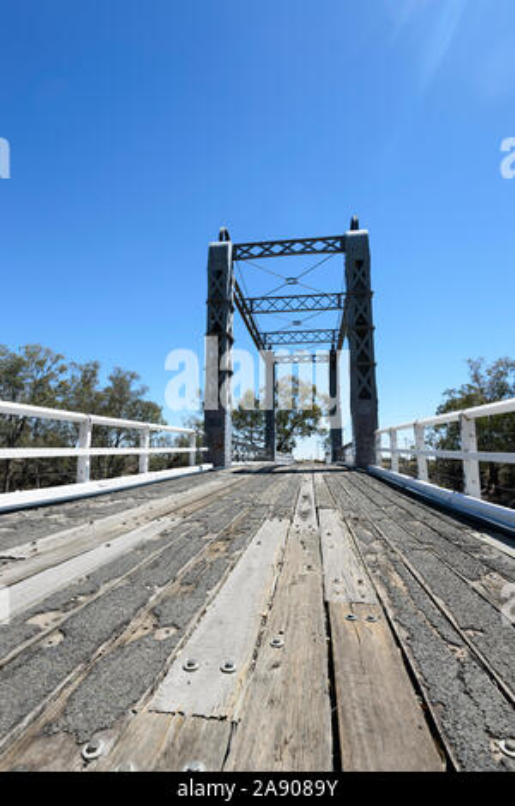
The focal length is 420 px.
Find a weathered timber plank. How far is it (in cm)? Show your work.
Location: (290, 674)
Edges: (277, 767), (304, 499)
Span in the image = √((304 - 277)² + (767 - 499)²) = 269 px
Physical span ≈ 110.0 cm
Depth = focal length · physical span / span in the image = 420 · 110.0 / 269 = 171.7 cm
